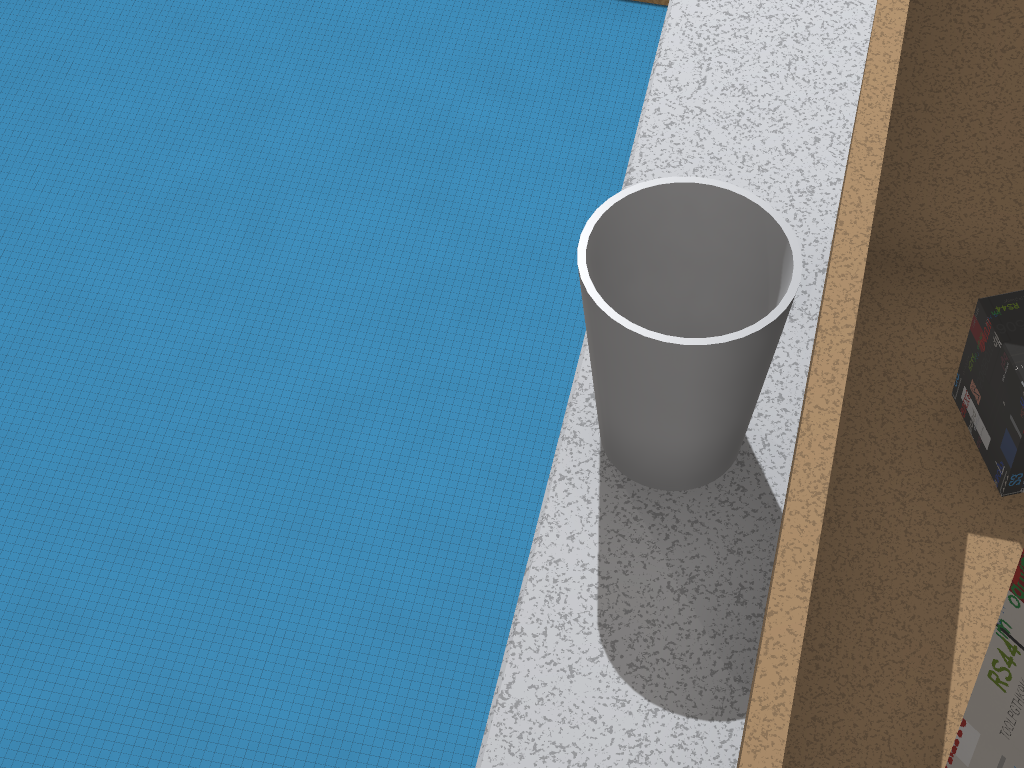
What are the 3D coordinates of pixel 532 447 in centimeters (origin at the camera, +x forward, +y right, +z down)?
(192.7, 1.9, 5.9)

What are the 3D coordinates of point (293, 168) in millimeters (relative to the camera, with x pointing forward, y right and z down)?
(2147, -227, -224)

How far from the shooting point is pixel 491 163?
215.2 centimetres

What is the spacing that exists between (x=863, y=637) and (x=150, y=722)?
1119 mm

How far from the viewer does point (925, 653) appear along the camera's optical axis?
73.1 cm

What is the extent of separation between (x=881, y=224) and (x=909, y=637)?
178mm

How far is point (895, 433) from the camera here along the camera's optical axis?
0.79 m

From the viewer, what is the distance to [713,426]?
0.74 metres

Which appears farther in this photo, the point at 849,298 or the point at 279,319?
the point at 279,319

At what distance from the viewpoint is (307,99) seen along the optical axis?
220.9 cm

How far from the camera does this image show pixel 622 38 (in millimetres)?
2270

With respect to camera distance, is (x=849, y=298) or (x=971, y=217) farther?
(x=971, y=217)

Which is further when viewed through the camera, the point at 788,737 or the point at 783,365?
the point at 783,365

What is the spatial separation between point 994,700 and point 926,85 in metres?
0.25

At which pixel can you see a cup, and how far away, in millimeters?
(683, 288), 772 millimeters

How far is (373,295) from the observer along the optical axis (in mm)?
2041

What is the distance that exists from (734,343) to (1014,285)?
7.56 inches

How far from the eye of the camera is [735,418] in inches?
29.28
